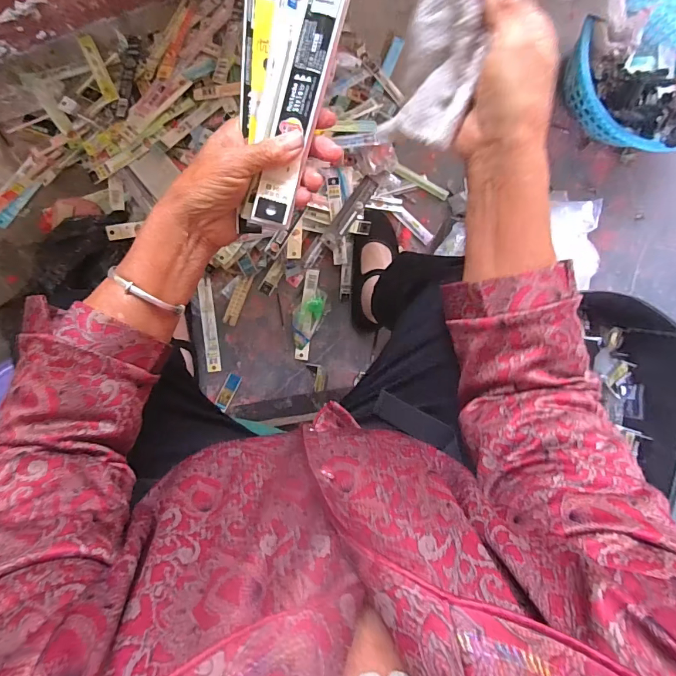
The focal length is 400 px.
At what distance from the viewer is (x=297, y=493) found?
0.823 ft

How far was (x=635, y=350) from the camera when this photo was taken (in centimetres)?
85.9

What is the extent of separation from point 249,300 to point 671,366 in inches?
30.63

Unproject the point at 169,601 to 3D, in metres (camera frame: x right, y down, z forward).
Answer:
(-0.081, 0.122, 0.195)

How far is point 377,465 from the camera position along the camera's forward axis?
28.5 centimetres

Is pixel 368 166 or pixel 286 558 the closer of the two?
pixel 286 558

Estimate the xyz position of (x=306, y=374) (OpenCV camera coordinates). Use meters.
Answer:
(-0.068, 0.065, 0.804)

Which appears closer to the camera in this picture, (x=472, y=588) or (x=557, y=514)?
(x=472, y=588)

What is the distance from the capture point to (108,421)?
0.272 meters

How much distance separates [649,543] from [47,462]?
0.330 metres

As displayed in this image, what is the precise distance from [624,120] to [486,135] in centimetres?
75.4

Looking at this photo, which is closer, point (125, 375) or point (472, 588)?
point (472, 588)

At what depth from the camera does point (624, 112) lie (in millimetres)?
792

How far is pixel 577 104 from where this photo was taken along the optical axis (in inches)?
32.96

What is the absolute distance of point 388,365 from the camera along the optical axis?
458mm

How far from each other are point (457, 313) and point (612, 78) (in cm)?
72.4

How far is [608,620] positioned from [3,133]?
3.230 ft

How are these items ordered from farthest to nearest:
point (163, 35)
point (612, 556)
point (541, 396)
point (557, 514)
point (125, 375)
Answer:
point (163, 35) → point (541, 396) → point (125, 375) → point (557, 514) → point (612, 556)

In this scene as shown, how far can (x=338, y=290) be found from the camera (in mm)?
801

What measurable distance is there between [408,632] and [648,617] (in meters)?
0.086

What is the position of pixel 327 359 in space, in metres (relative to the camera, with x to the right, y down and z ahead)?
(-0.027, 0.037, 0.820)

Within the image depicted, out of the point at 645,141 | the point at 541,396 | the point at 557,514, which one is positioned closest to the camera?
the point at 557,514

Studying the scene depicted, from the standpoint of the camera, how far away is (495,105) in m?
0.256
